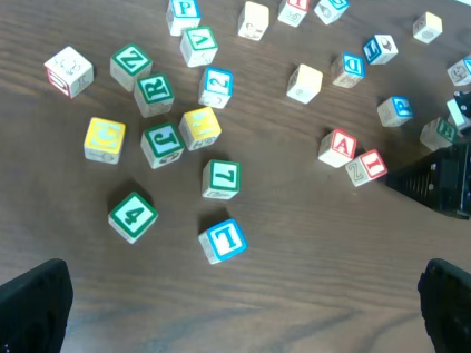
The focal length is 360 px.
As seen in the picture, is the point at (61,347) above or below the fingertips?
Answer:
below
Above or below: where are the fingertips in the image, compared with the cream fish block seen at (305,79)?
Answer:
below
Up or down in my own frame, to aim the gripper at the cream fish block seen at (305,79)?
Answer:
down
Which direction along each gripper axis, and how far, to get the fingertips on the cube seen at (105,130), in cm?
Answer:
12.3 centimetres to the left, 5.2 centimetres down, 22.7 centimetres forward
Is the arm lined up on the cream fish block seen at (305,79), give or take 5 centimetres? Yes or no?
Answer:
no
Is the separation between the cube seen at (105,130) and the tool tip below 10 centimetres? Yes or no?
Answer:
no
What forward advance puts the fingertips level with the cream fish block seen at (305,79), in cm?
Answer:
34.8 centimetres
